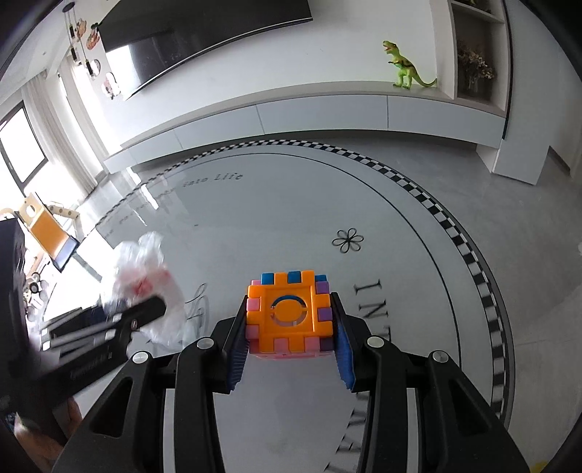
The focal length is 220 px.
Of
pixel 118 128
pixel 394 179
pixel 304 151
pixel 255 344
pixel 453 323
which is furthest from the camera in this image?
pixel 118 128

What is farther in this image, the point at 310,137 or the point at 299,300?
the point at 310,137

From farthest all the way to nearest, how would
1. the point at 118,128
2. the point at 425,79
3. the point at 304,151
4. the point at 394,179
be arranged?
the point at 118,128
the point at 425,79
the point at 304,151
the point at 394,179

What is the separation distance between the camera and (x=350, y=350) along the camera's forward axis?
75mm

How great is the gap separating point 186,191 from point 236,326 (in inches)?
12.99

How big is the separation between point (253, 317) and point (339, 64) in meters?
1.26

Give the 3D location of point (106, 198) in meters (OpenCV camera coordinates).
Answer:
(-1.952, -0.486, 1.707)

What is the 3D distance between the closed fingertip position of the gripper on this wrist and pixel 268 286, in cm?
2.8

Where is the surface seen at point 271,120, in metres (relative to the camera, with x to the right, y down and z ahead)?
(-0.102, -0.623, 0.996)

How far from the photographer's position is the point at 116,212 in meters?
0.39

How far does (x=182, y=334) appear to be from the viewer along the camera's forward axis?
17.5cm

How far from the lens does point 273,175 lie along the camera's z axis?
12.50 inches

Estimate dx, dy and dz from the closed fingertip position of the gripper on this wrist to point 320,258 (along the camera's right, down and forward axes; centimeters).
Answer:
(2.5, -2.4, 7.7)

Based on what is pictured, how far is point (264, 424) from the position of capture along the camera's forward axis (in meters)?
0.12

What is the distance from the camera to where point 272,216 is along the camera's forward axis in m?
0.26

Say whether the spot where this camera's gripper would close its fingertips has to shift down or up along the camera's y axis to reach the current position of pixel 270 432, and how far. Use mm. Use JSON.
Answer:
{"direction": "down", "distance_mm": 96}

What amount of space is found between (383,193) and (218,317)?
0.730 feet

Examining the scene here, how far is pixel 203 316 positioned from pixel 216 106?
4.502 feet

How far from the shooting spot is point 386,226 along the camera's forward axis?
0.21 metres

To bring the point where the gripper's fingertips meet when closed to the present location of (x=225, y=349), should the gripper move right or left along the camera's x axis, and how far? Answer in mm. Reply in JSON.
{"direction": "left", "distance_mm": 27}

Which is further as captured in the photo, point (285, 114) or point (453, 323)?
point (285, 114)

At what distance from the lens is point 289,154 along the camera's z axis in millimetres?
350

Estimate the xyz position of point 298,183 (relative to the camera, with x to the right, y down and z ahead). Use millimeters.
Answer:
(8, -82, 291)

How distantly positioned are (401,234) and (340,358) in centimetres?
16.0

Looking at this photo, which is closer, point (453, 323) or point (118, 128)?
point (453, 323)

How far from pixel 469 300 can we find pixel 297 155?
31.3cm

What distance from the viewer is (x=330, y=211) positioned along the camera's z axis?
244 millimetres
